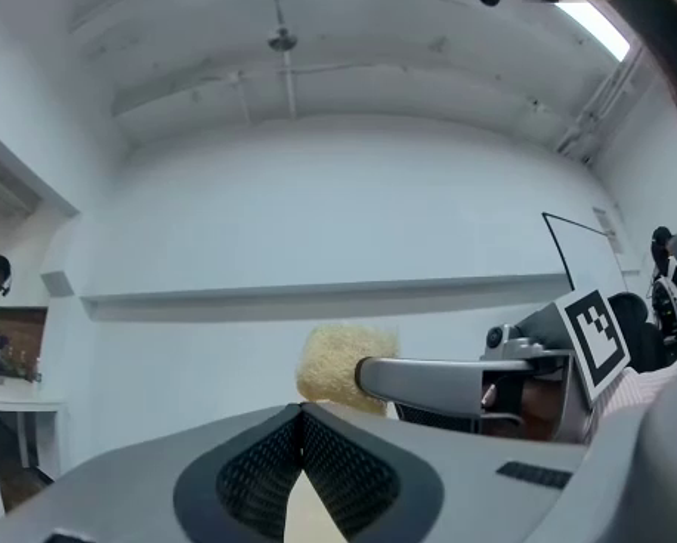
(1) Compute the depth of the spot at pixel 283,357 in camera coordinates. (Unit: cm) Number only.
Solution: 110.4
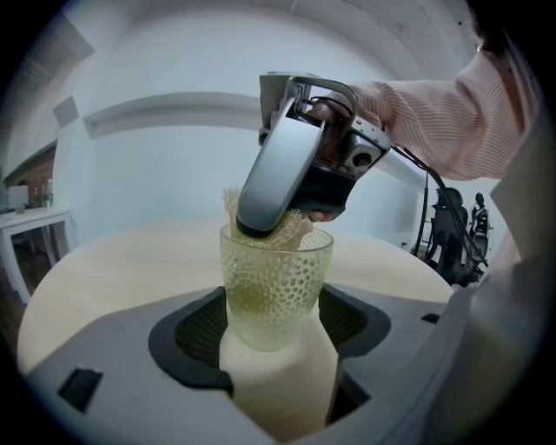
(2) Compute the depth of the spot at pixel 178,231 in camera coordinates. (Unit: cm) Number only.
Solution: 36.7
